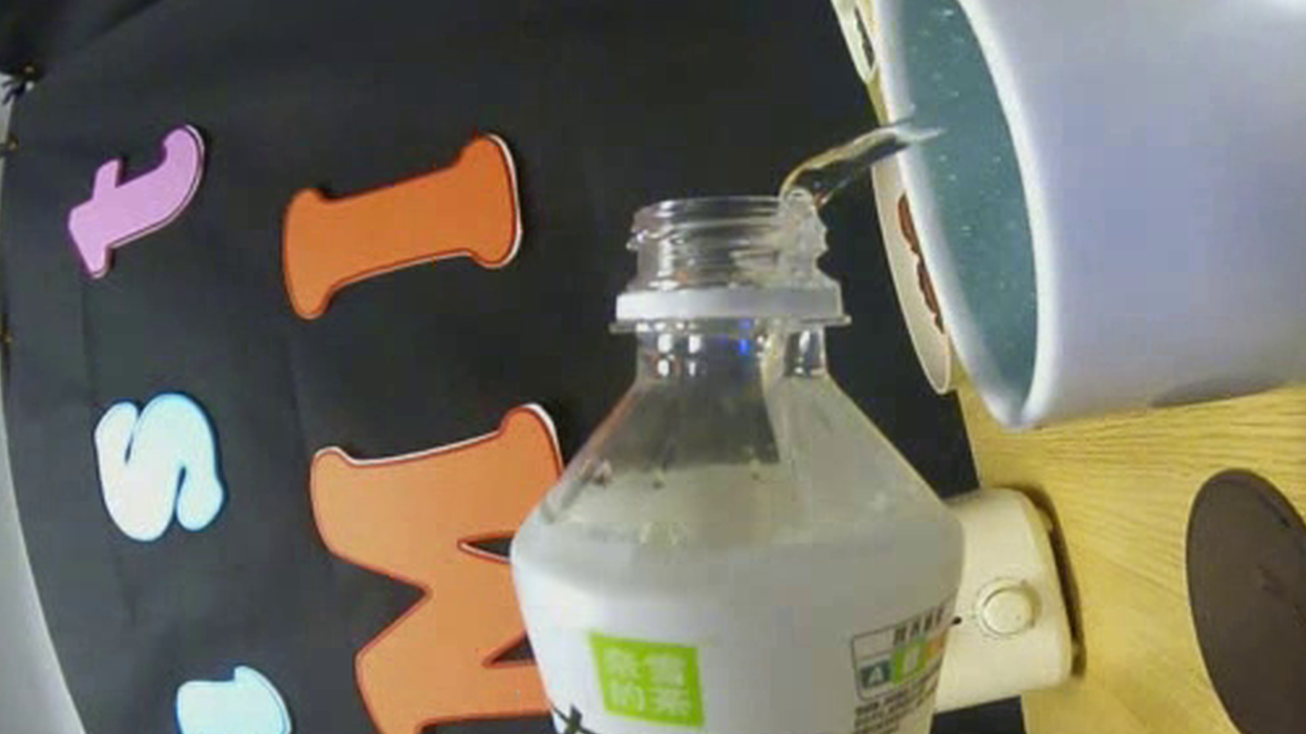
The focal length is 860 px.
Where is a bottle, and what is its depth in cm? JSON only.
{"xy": [737, 706], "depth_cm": 9.1}
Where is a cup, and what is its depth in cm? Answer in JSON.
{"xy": [1275, 158], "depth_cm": 7.2}
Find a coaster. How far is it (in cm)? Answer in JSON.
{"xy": [1268, 615], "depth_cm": 20.5}
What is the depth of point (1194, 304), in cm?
8.3
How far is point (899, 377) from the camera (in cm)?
69.3
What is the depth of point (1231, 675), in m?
0.231
